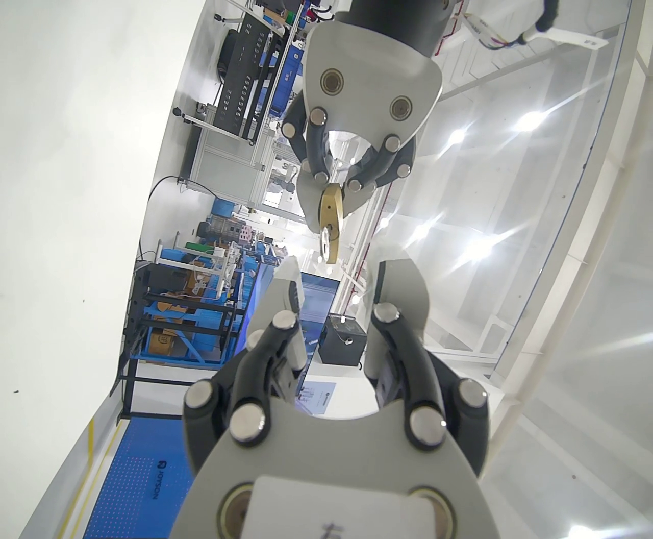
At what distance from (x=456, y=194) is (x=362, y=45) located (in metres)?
4.393

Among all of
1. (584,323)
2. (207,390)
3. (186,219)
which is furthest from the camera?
(186,219)

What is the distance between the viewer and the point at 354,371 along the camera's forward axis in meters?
3.166

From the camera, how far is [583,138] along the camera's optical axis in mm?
2531

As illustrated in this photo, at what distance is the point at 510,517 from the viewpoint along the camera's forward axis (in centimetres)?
270.4

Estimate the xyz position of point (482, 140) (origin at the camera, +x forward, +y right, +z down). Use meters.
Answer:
(3.688, 2.244, -1.793)

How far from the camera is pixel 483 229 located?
136.19 inches

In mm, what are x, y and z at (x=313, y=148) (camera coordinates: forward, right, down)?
(136, -12, -61)

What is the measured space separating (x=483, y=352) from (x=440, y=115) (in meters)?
4.097

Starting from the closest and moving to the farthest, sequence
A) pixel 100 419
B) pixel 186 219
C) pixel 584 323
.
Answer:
1. pixel 100 419
2. pixel 584 323
3. pixel 186 219

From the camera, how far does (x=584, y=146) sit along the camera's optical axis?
2.518 meters

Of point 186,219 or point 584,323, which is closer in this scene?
point 584,323

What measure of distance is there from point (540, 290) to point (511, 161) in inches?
70.81

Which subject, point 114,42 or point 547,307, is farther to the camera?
point 547,307

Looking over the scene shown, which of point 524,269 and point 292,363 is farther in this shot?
point 524,269

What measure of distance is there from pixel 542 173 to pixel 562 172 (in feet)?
0.718

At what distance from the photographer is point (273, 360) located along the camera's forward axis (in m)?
0.077

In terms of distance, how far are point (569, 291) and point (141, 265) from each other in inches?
164.75

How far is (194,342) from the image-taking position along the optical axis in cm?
271.4

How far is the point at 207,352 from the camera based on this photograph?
9.169ft

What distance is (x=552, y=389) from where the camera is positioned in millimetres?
2638

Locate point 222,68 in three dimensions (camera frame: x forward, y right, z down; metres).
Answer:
(2.721, -1.318, -2.224)

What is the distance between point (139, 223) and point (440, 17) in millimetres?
524
